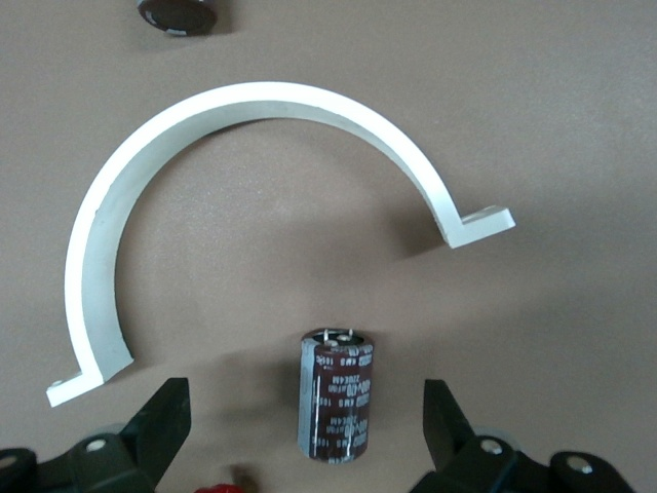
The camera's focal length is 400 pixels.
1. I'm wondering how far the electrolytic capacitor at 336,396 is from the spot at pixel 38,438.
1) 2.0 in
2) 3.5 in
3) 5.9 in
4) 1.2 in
3
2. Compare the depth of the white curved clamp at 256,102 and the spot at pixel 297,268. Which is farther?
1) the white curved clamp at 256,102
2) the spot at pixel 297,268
2
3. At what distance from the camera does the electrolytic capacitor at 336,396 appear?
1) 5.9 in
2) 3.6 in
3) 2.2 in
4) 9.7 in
1
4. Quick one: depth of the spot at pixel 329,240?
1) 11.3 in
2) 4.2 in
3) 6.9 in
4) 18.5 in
3
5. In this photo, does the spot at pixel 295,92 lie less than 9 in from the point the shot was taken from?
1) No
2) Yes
2
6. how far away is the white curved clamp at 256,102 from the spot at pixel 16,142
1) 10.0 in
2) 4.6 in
2
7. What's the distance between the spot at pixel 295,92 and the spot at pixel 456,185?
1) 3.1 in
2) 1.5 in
1
